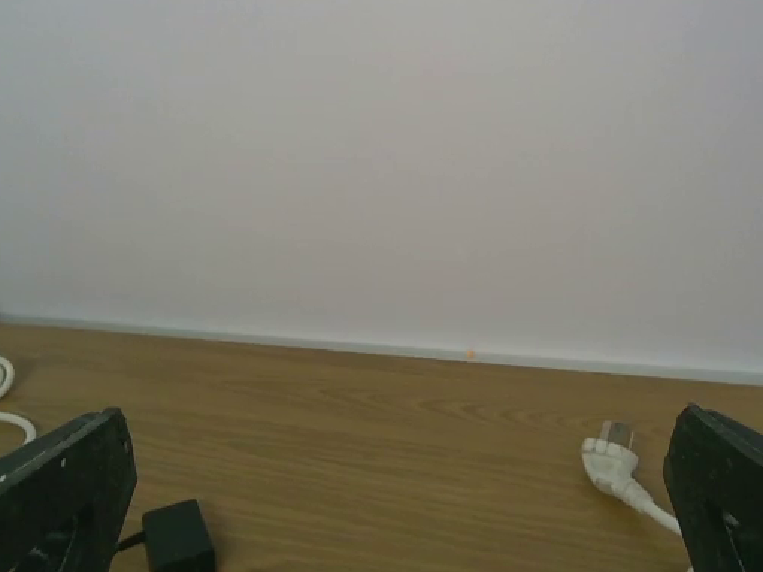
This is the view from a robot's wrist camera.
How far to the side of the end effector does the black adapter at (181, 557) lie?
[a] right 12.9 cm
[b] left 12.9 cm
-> [b] left 12.9 cm
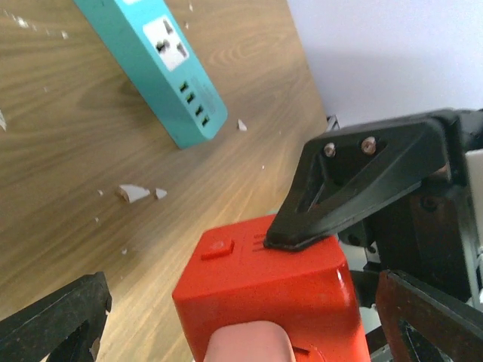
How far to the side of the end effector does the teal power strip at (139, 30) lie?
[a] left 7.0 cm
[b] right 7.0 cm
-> [a] left 7.0 cm
